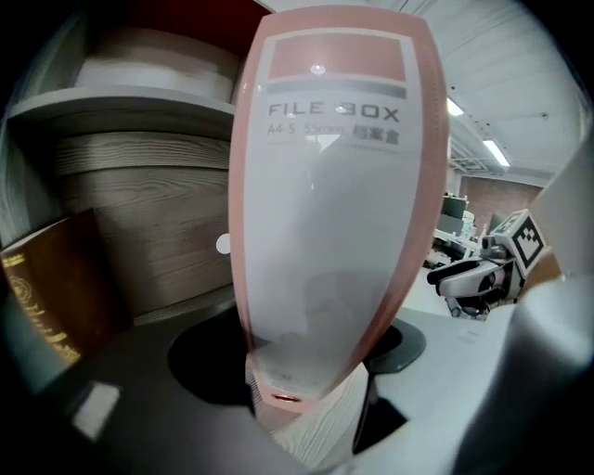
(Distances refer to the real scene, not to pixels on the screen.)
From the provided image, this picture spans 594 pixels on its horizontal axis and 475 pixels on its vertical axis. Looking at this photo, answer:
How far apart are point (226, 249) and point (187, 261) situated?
9.1 centimetres

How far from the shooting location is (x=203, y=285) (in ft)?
0.927

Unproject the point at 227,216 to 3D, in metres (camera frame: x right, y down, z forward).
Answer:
(-0.157, -0.040, 0.286)

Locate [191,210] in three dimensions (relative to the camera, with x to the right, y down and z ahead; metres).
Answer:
(-0.202, -0.047, 0.223)

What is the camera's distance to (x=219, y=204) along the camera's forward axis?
10.36 inches

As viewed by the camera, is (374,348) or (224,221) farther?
(224,221)

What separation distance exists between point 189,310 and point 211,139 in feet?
1.140

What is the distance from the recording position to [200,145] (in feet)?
0.605

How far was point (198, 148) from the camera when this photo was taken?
0.184 meters

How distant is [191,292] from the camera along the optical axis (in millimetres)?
262

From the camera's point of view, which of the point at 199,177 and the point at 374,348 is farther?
the point at 199,177

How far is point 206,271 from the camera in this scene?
281mm

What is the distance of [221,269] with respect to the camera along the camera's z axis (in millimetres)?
311

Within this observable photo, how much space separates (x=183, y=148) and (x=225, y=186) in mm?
108

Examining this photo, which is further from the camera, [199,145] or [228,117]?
[199,145]

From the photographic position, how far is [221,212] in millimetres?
272

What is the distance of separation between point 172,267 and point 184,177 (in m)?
0.175
